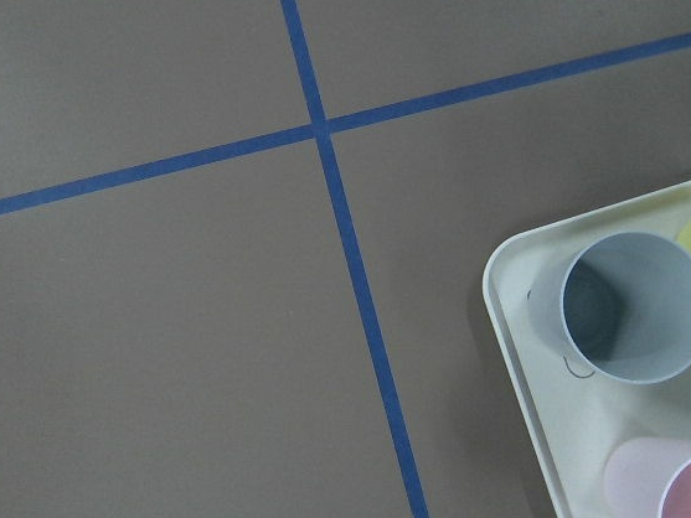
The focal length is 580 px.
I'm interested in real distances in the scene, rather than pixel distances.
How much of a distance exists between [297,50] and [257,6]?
0.143 ft

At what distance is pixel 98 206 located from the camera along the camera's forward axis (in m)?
0.390

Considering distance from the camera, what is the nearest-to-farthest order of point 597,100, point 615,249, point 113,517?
point 615,249 → point 113,517 → point 597,100

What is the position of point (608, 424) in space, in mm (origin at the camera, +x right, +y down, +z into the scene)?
(170, 107, 371)

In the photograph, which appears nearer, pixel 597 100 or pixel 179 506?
pixel 179 506

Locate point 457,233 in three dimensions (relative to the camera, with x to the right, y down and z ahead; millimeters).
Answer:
(75, -17, 390)

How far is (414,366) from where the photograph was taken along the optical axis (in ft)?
1.235

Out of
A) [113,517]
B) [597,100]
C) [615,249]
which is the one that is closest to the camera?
[615,249]

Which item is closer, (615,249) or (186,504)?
(615,249)

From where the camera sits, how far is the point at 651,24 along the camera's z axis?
413mm

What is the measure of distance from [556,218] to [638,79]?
11.8cm

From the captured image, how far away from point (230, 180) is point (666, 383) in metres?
0.318

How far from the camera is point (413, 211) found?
39.2 centimetres

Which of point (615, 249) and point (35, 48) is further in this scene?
point (35, 48)

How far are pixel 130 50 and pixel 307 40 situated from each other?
12.4cm

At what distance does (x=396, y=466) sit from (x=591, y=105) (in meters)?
0.279

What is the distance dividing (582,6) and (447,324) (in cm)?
24.8

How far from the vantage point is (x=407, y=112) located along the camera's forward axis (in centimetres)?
40.0

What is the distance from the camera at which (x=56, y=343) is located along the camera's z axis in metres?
0.376

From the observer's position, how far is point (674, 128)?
1.320 ft

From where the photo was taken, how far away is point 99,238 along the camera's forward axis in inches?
15.21

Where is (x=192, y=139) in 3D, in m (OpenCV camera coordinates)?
(-0.105, -0.082, 0.397)

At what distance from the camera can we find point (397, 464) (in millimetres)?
367
